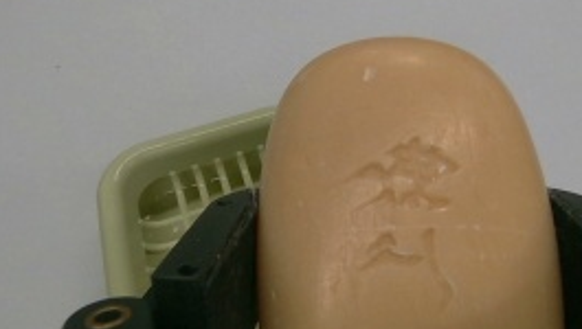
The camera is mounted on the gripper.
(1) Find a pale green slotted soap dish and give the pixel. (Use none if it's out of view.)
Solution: 176,196
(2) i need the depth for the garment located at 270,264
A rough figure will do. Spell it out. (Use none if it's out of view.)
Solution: none
